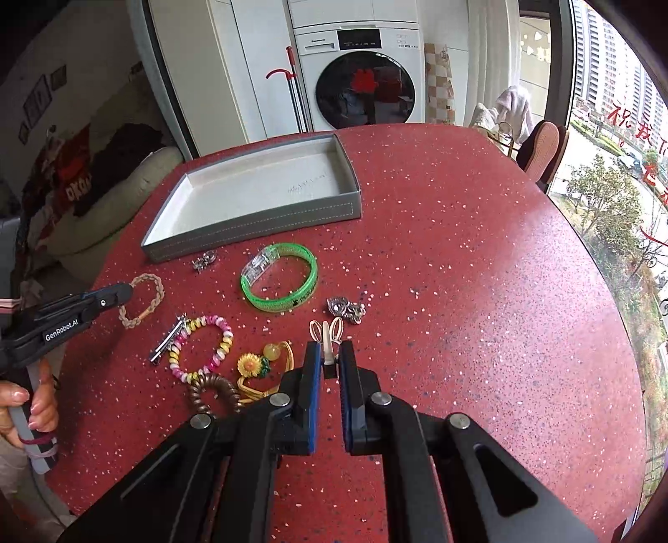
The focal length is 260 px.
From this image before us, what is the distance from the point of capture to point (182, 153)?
1017 millimetres

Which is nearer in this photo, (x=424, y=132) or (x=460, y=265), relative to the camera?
(x=460, y=265)

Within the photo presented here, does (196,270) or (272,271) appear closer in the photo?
(272,271)

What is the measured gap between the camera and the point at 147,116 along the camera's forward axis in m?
0.961

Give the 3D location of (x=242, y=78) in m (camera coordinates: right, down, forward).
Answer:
(-0.395, -0.965, 0.863)

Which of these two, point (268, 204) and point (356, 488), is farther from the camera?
point (268, 204)

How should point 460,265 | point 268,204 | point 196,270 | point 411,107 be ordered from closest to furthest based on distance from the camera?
point 460,265 → point 196,270 → point 268,204 → point 411,107

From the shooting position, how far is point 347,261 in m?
0.253

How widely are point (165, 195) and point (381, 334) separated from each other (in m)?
0.527

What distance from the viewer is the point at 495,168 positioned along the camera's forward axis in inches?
13.32

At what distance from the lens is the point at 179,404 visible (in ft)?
0.600

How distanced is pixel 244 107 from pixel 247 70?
0.281 m

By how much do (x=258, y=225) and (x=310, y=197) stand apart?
0.086 metres

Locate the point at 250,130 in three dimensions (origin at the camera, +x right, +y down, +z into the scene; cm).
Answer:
(-35.4, -71.9, 100.1)

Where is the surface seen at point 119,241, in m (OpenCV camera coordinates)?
(-0.414, -0.088, 0.384)

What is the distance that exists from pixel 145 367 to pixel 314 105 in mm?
1312

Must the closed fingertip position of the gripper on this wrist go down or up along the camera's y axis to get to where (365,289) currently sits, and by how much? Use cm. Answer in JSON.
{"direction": "up", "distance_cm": 3.3}

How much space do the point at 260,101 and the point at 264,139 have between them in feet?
0.733

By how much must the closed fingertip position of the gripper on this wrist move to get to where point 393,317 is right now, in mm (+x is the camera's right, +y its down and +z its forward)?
(55, -10, 80)

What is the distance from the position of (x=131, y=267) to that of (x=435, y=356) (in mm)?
425

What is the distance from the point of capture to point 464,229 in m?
0.260

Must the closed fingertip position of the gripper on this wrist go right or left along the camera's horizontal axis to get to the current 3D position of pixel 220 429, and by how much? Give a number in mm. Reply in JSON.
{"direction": "left", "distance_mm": 33}

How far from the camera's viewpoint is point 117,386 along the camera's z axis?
0.196m

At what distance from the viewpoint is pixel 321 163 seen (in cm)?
38.8

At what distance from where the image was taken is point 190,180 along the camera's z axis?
41.6 centimetres

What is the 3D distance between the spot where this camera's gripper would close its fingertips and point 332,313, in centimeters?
8.5

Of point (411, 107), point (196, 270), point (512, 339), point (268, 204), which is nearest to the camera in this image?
point (512, 339)
